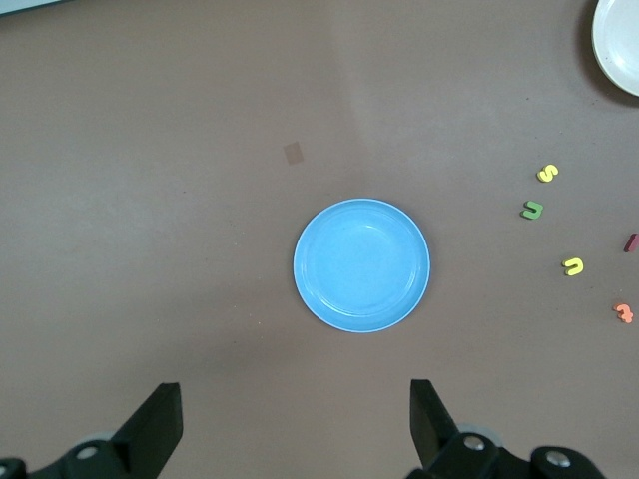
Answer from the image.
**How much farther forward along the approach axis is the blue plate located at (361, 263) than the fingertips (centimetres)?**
42 centimetres

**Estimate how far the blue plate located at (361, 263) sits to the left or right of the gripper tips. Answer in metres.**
right by 0.07 metres

